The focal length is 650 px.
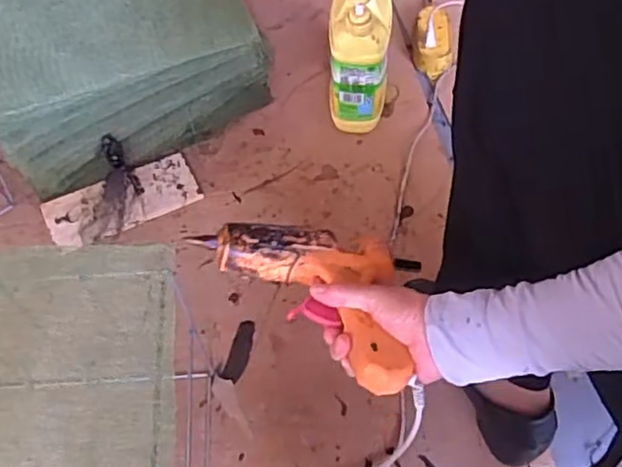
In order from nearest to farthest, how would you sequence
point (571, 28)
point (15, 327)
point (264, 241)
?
point (571, 28) → point (15, 327) → point (264, 241)

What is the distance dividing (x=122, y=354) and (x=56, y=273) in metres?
0.089

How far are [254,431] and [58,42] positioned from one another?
493 millimetres

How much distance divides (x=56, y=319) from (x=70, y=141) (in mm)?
383

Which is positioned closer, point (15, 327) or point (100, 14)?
point (15, 327)

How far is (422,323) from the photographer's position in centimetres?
49.2

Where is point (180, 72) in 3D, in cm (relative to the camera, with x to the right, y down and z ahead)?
(-16.4, -20.2, 82.0)

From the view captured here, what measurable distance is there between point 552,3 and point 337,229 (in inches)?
17.67

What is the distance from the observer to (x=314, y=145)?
92.1cm

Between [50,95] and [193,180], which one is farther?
[193,180]

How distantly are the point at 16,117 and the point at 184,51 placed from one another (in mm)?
203

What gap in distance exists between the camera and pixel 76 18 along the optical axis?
758mm

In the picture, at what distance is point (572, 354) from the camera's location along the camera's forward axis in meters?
0.431

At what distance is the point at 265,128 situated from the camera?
939 mm

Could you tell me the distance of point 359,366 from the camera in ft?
1.623

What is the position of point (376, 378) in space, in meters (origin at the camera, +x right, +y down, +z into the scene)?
(0.050, 0.111, 0.493)

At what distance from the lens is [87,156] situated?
0.855 m

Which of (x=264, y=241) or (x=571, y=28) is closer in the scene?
(x=571, y=28)

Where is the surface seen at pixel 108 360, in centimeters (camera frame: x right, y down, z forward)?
(-15.1, 9.5, 48.4)

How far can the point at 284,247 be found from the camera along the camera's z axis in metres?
0.559

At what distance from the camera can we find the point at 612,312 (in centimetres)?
40.8

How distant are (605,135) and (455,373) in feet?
0.658

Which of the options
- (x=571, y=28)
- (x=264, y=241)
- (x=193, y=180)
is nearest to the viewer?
(x=571, y=28)
